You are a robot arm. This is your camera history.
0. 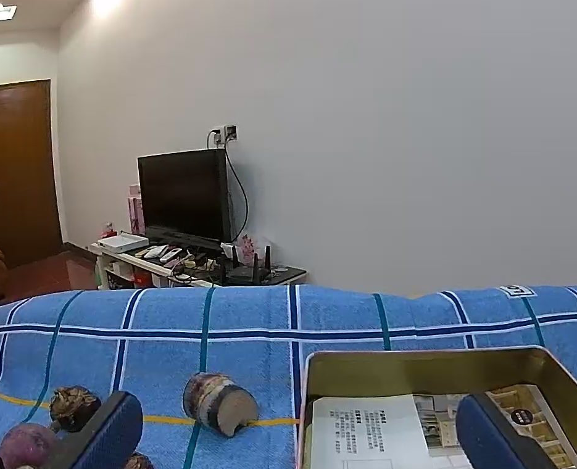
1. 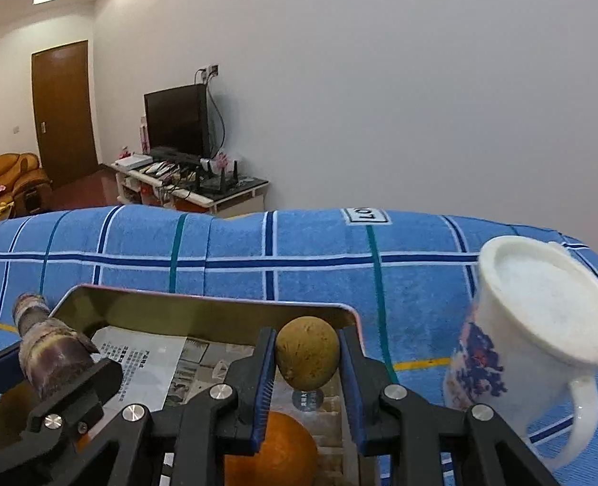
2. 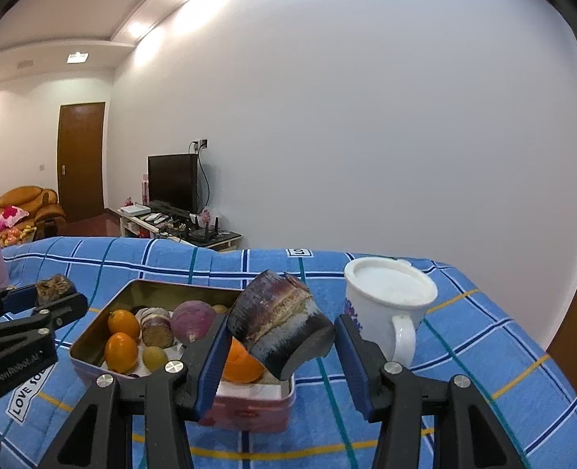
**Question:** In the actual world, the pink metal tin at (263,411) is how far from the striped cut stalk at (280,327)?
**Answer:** 0.09 m.

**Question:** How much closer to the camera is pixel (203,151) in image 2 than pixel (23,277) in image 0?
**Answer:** 1.39 m.

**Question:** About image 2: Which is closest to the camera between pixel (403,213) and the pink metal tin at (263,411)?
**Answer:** The pink metal tin at (263,411).

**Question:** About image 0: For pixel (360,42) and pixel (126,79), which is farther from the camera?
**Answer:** Pixel (126,79).

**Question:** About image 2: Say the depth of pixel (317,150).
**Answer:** 1.24 m.

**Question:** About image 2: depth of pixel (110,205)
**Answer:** 3.32 m.

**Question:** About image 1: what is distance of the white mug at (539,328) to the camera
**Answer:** 0.08 m.

